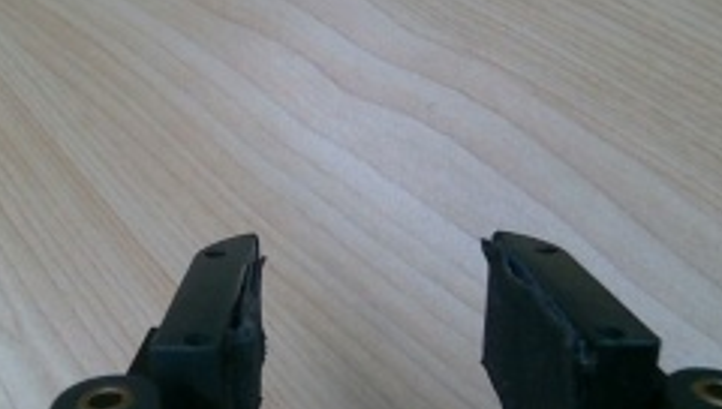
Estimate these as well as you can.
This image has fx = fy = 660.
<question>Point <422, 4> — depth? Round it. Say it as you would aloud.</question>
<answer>twenty centimetres</answer>
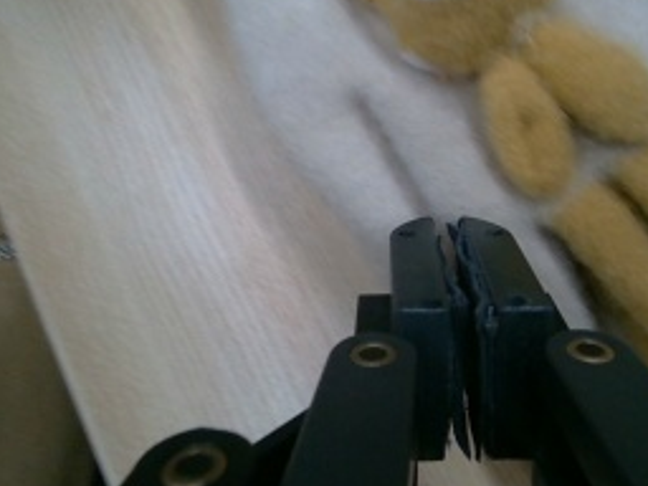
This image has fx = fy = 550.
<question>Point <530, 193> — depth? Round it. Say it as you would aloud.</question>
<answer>nine centimetres</answer>
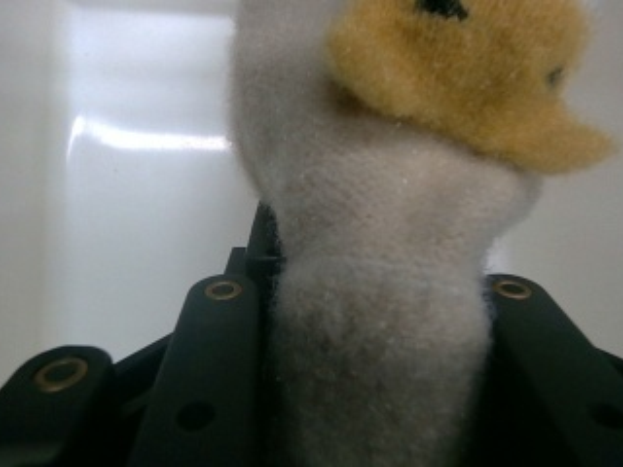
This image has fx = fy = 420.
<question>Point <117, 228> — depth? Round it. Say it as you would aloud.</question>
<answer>sixteen centimetres</answer>
